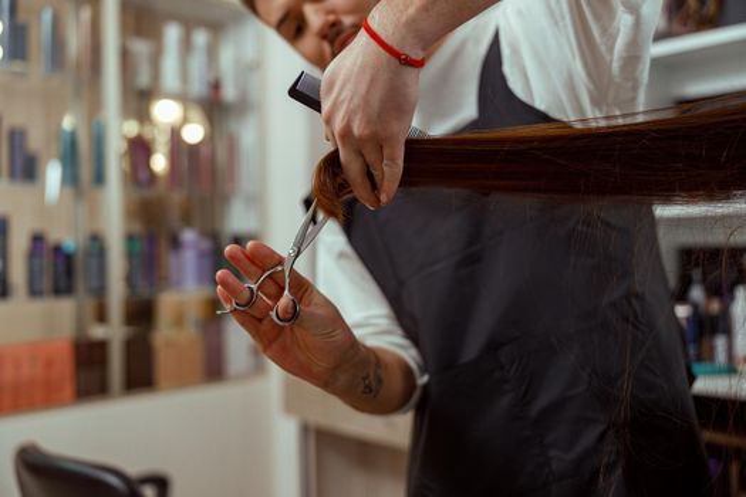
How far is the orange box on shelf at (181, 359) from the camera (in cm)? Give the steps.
Endpoints: (178, 330), (178, 387)
Real span ≈ 20.5 cm
Span in pixels = 387 - 330 = 57 px
Focal length ≈ 720 px
Depth = focal length * real span / span in pixels = 720 * 20.5 / 57 = 258.9 cm
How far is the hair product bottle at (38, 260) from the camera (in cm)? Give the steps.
Endpoints: (36, 232), (36, 297)
Real span ≈ 20.4 cm
Span in pixels = 297 - 232 = 65 px
Depth = focal length * real span / span in pixels = 720 * 20.4 / 65 = 226.0 cm
